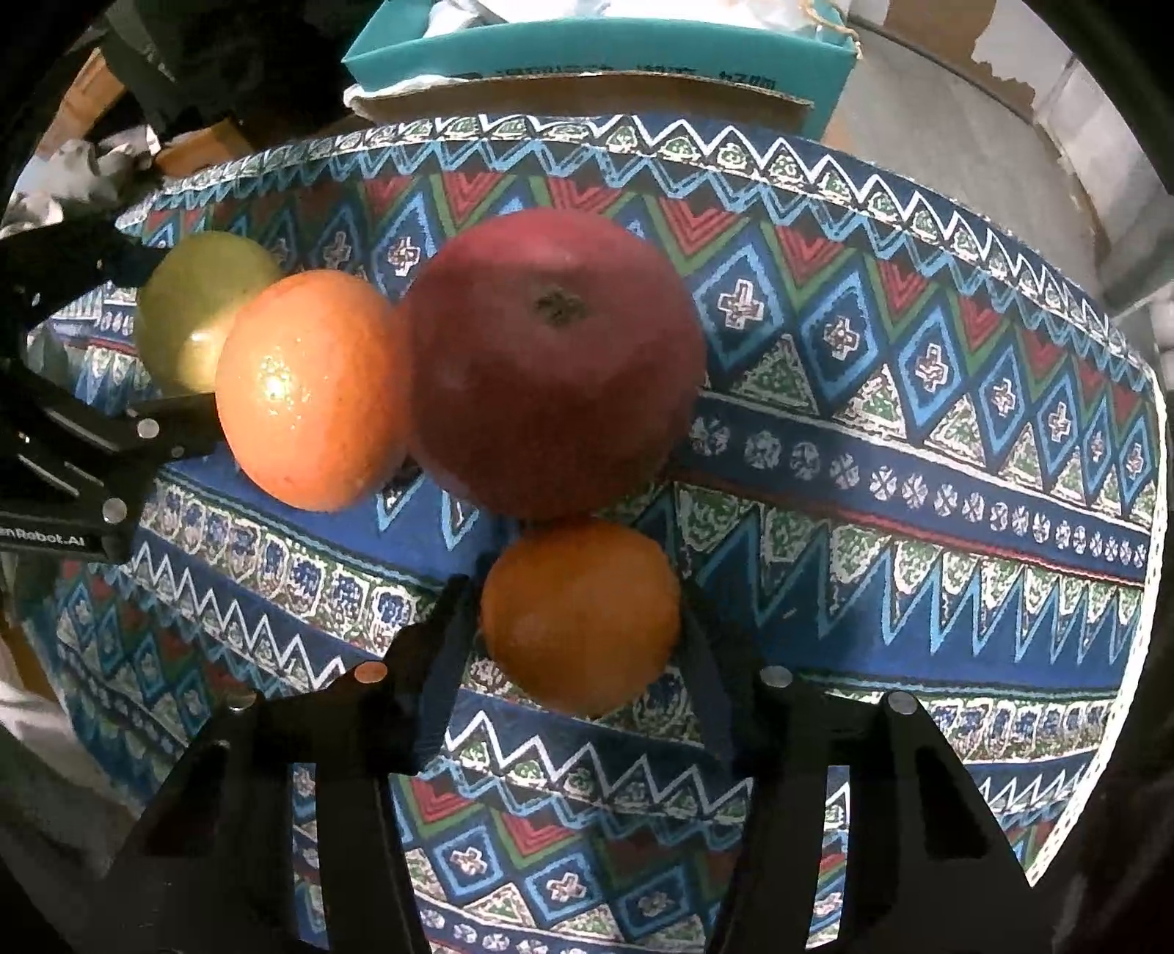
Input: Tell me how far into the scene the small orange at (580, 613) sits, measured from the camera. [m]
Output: 0.086 m
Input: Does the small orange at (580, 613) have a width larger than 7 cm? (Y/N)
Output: N
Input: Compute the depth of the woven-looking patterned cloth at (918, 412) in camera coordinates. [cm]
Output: 11.2 cm
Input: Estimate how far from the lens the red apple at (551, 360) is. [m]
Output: 0.072 m
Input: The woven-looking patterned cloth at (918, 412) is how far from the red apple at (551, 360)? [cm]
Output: 12.1 cm
